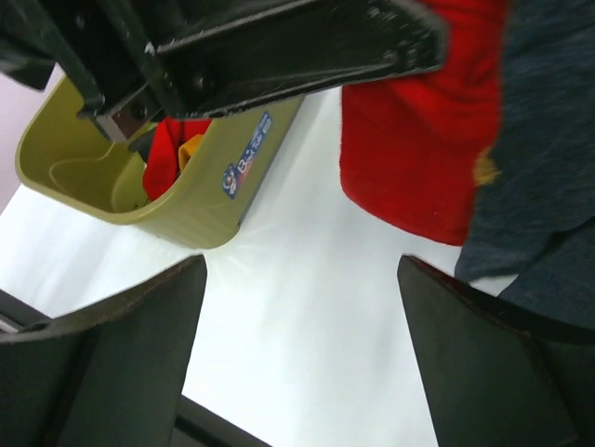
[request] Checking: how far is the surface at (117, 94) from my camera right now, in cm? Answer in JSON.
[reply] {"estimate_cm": 11.7}
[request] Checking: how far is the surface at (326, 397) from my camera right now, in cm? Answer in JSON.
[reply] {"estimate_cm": 29.0}
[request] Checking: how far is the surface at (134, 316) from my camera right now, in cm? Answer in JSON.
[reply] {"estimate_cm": 8.9}
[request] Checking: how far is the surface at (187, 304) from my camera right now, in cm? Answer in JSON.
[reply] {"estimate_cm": 12.4}
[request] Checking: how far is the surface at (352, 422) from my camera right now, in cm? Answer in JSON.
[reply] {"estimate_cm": 27.7}
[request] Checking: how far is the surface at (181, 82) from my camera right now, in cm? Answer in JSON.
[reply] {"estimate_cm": 11.8}
